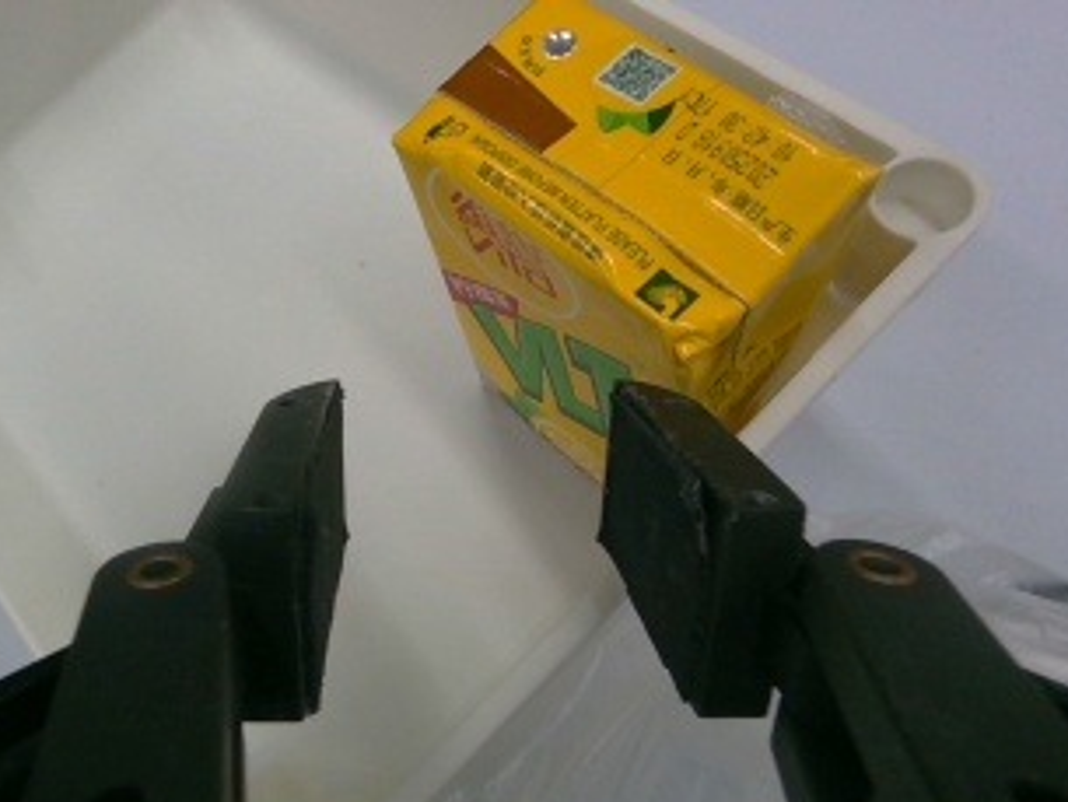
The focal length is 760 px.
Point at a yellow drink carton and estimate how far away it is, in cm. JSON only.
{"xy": [639, 208], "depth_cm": 11.2}
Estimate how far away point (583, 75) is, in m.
0.121
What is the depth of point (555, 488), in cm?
20.9
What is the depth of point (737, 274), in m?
0.105
